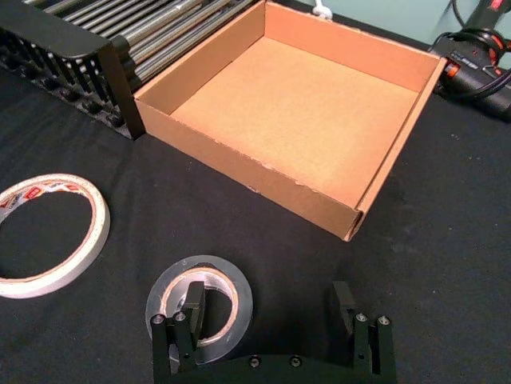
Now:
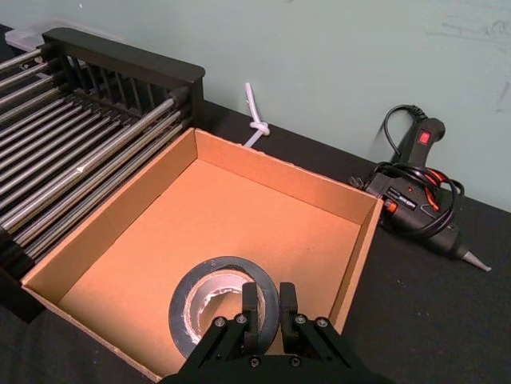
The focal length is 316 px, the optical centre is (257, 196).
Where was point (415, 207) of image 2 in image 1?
[477, 69]
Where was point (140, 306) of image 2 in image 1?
[222, 136]
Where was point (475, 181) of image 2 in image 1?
out of view
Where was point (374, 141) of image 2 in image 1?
[440, 21]
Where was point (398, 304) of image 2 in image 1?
[449, 150]
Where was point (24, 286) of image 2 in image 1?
[136, 99]
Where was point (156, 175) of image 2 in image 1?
[232, 38]
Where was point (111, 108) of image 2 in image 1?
out of view
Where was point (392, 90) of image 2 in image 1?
out of view
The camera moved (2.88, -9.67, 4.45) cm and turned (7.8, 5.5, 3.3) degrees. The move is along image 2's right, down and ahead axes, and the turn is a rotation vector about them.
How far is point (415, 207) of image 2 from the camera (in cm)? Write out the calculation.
Match in image 1: (477, 69)
Lens distortion: small
With the camera's turn undone = (477, 69) rotated by (-7.8, -5.5, -3.3) degrees = (421, 112)
Parallax in y = 112 − 207 = -95 px
Pixels from centre = 112 − 196 = -84 px
Depth = (focal length × move down − pixels from centre × move ahead) ÷ parallax = (316 × (-9.67) − (-84) × 4.45) ÷ (-95) = (-3055.72 − (-373.8)) ÷ (-95) = -2681.92 ÷ (-95) = 28.2 cm
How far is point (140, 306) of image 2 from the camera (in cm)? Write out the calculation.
Match in image 1: (222, 136)
Lens distortion: small
With the camera's turn undone = (222, 136) rotated by (-7.8, -5.5, -3.3) degrees = (189, 182)
Parallax in y = 182 − 306 = -124 px
Pixels from centre = 182 − 196 = -14 px
Depth = (focal length × move down − pixels from centre × move ahead) ÷ parallax = (316 × (-9.67) − (-14) × 4.45) ÷ (-124) = (-3055.72 − (-62.3)) ÷ (-124) = -2993.42 ÷ (-124) = 24.1 cm
